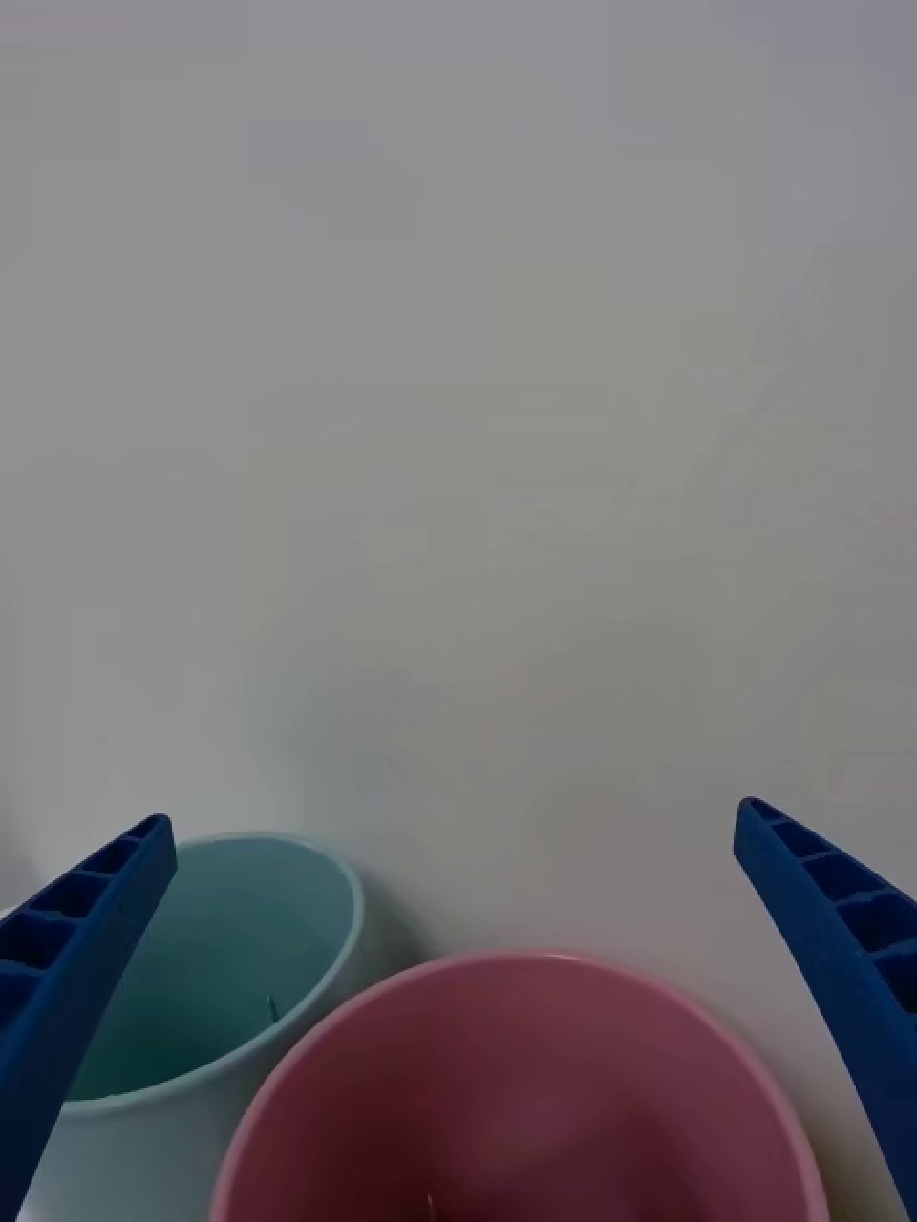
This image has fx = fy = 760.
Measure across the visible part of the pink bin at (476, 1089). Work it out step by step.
True size ~ 16.2 cm
Edge pixels: (262, 1087), (776, 1087)
Apparent size = 776 - 262 = 514 px
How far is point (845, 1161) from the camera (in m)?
0.254
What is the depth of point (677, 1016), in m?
0.256
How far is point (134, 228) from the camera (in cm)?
34.6
